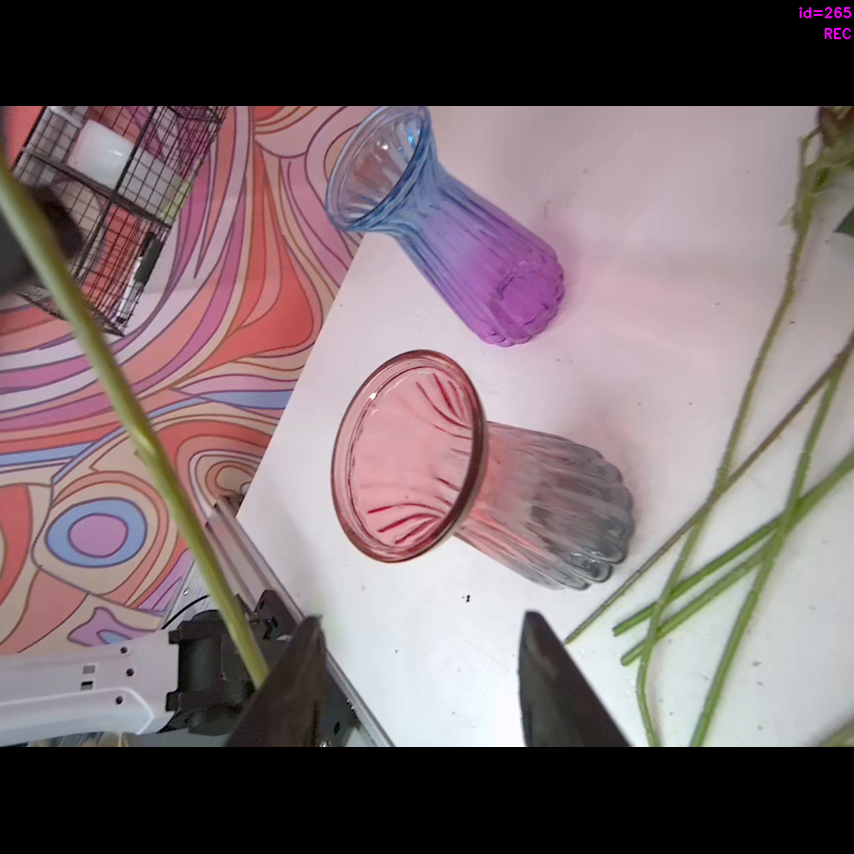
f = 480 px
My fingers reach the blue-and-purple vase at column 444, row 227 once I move 29 mm to the right, 10 mm up and 311 mm forward.
